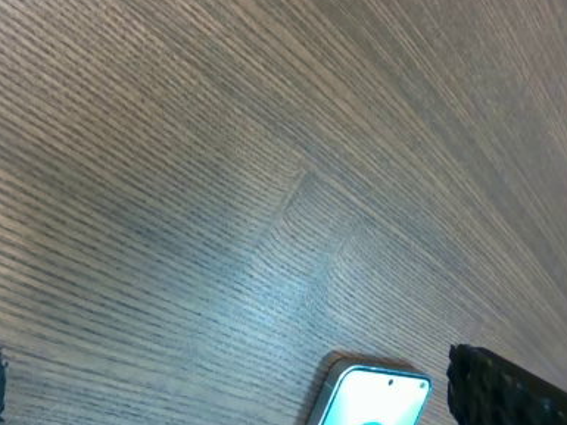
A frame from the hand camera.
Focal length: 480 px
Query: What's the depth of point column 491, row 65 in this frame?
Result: 23.2 centimetres
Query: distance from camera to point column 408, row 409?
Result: 24.3 centimetres
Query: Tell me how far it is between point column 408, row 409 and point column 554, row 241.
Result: 15.2 centimetres
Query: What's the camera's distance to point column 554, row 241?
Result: 31.6 centimetres
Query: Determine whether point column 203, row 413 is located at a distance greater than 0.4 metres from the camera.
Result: no
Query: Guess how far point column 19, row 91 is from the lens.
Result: 11.5 centimetres
